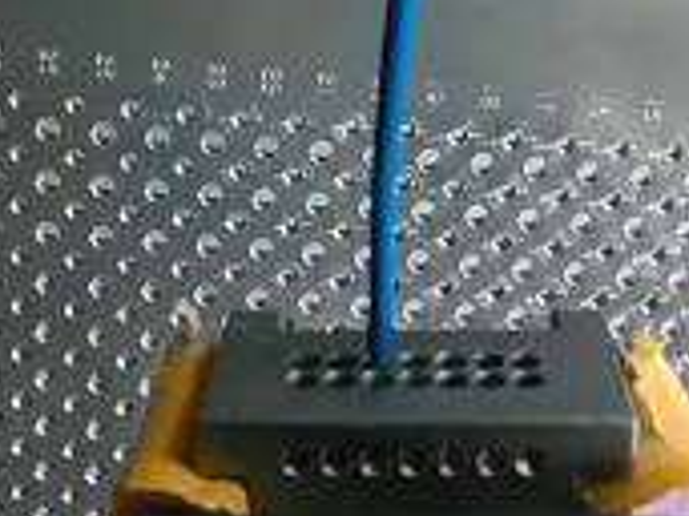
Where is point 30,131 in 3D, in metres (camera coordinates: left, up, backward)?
(0.114, 0.046, -0.446)

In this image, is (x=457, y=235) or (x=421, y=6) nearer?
(x=421, y=6)

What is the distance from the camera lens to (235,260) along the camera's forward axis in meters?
0.46

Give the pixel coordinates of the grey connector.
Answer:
[421, 384]

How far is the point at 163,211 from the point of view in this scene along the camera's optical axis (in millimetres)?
454

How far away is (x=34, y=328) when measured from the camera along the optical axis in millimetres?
472

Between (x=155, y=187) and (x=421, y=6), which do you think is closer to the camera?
(x=421, y=6)

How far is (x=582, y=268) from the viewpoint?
0.46 m

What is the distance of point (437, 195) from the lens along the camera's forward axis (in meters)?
0.45

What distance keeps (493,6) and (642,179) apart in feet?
0.28

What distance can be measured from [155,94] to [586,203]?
0.537 feet

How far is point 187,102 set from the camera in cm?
44.1

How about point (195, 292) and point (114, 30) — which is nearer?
point (114, 30)

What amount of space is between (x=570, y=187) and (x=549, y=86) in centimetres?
3.9

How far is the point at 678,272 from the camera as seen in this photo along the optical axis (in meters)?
0.46

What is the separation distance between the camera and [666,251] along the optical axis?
45.4 cm

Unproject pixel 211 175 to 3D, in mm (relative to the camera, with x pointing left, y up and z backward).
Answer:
(49, 31, -449)

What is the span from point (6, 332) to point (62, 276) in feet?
0.11
